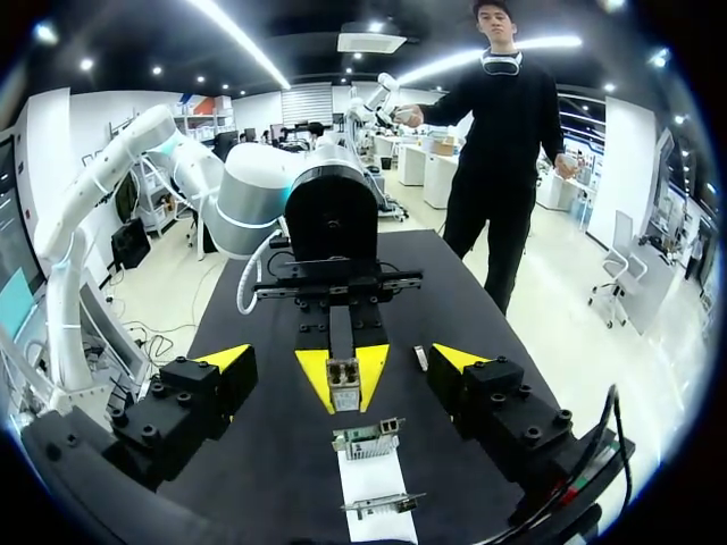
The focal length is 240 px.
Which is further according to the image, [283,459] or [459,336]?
[459,336]

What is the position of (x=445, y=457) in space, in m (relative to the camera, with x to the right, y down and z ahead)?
(0.133, 0.267, 0.234)

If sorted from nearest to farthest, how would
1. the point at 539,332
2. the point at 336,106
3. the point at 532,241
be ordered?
1. the point at 539,332
2. the point at 532,241
3. the point at 336,106

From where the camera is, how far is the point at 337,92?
5.100 meters

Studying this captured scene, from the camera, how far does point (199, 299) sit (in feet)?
5.602

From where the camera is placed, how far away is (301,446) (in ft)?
0.866

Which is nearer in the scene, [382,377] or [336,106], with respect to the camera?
[382,377]

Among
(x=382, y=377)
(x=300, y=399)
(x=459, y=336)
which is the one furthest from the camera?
(x=459, y=336)

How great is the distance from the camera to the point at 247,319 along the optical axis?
1.569ft

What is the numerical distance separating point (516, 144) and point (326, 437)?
107.0cm

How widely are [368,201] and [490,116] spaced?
0.939m

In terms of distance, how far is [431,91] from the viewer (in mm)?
5042

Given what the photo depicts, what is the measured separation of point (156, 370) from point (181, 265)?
138.0cm

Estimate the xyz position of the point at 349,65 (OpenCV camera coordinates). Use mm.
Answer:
(-13, -4690, 4179)

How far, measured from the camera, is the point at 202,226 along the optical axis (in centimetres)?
213.2

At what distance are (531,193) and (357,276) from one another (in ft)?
3.287

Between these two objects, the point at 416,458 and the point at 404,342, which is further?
the point at 404,342

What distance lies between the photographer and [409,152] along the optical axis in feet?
11.636

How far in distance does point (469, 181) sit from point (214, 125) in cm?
632.2

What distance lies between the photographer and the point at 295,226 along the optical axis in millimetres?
181

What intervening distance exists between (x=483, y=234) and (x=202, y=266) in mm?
3039

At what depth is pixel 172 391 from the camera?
2.26 inches

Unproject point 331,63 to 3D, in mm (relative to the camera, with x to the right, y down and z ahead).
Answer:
(-432, -4674, 4069)
